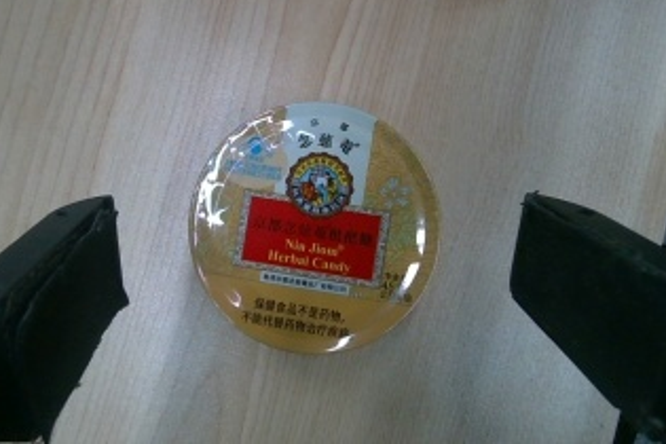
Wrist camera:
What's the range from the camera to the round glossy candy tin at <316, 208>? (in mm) 127 mm
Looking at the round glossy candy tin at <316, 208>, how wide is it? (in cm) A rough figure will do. 7 cm
